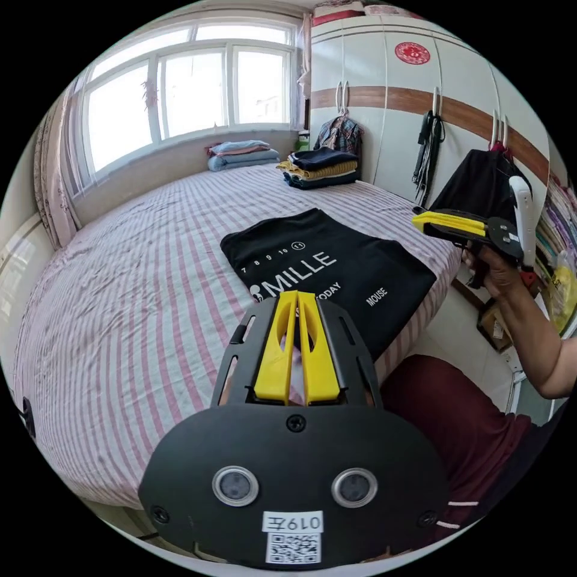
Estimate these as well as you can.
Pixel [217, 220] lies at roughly 51 centimetres from the camera.
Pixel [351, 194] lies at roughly 66 centimetres from the camera.
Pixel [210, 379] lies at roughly 19 centimetres from the camera.
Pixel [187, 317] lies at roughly 26 centimetres from the camera.
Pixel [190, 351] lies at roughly 22 centimetres from the camera.
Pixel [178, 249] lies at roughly 41 centimetres from the camera.
